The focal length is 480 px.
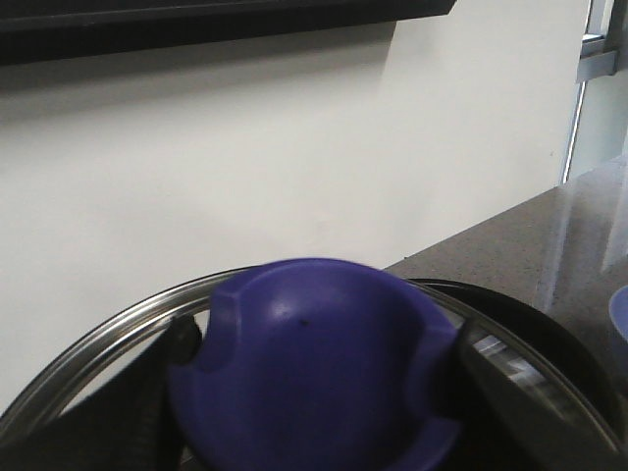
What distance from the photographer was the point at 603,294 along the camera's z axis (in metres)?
0.549

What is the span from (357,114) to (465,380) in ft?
1.347

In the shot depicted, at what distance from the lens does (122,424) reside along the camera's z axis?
82 mm

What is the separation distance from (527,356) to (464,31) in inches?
17.72

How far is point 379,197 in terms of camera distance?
549 mm

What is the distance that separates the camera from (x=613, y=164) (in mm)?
857

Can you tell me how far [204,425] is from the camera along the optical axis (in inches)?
3.35

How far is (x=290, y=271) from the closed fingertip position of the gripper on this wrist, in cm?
2.0

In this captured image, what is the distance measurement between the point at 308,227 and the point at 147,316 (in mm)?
332

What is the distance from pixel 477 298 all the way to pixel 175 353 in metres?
0.264

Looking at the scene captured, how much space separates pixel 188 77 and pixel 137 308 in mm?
243

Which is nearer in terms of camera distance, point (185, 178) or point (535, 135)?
point (185, 178)

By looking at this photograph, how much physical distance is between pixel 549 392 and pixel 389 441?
0.104 feet

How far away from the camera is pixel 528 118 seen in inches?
26.28

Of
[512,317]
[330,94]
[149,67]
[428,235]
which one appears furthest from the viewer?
[428,235]

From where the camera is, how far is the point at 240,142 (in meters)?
0.416

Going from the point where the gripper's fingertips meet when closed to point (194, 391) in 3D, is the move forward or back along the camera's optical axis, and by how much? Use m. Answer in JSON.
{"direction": "back", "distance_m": 0.026}

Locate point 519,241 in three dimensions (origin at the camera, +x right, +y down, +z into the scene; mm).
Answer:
(275, 35, 652)

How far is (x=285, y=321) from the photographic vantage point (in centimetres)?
11.4

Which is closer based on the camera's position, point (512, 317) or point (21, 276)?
point (512, 317)

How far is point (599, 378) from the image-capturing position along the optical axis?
1.026 ft

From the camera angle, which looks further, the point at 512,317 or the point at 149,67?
the point at 149,67

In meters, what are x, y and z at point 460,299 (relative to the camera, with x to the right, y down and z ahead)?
(0.100, 0.057, 0.331)

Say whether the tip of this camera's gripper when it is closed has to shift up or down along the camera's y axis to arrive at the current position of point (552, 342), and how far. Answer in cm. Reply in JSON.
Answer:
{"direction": "down", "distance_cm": 4.5}

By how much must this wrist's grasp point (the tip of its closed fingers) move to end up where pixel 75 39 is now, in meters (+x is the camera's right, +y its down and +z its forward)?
(-0.129, -0.128, 0.148)

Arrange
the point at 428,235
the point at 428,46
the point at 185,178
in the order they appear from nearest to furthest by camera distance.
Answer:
the point at 185,178 < the point at 428,46 < the point at 428,235

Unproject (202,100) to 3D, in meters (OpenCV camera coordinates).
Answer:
(-0.088, -0.091, 0.382)
